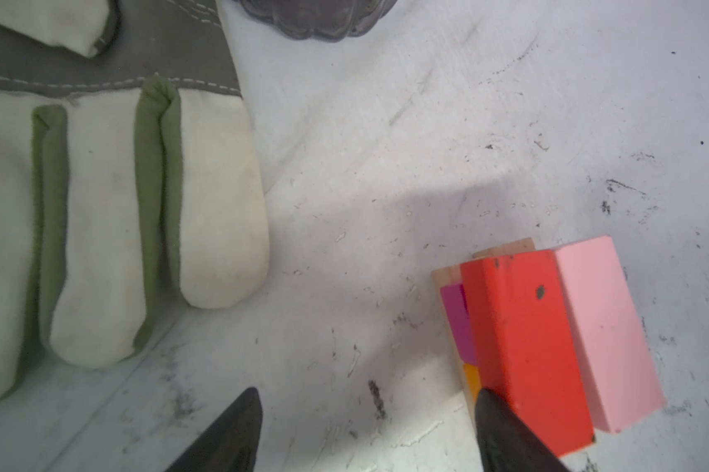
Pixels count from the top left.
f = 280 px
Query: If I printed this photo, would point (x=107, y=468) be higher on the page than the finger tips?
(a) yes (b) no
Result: (b) no
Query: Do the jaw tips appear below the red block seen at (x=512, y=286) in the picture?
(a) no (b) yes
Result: (b) yes
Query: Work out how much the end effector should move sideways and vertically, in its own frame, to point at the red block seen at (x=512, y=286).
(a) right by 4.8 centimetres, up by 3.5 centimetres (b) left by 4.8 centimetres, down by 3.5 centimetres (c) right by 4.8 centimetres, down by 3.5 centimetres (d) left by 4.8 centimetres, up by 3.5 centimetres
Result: (a) right by 4.8 centimetres, up by 3.5 centimetres
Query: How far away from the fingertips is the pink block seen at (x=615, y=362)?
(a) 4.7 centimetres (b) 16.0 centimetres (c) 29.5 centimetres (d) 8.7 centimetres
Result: (d) 8.7 centimetres
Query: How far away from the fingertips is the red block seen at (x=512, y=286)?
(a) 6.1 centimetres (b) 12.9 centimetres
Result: (a) 6.1 centimetres
